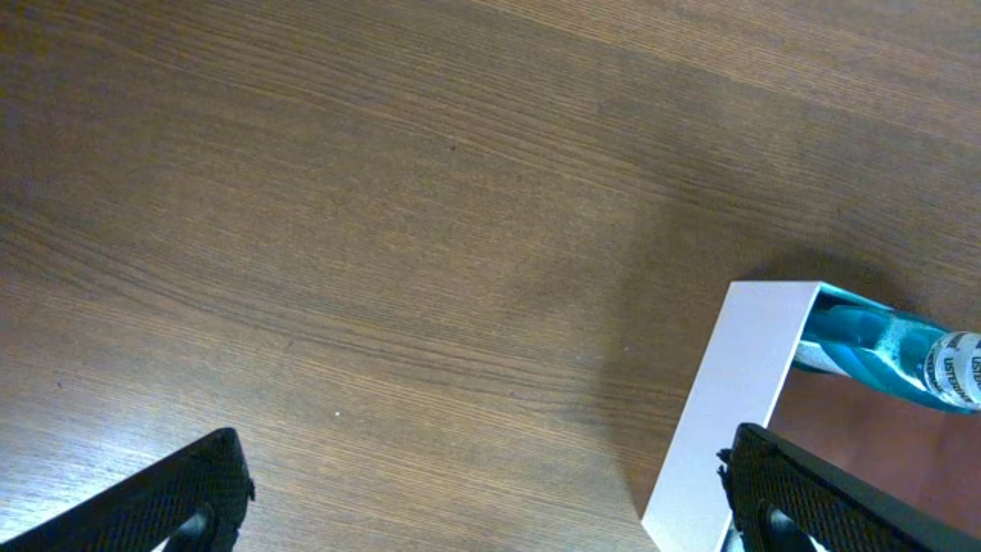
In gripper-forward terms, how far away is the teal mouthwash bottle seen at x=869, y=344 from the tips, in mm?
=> ~125 mm
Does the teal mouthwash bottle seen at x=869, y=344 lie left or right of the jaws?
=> right
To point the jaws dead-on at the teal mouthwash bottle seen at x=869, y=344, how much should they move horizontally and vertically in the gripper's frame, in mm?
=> 180 mm to the right / 59 mm down
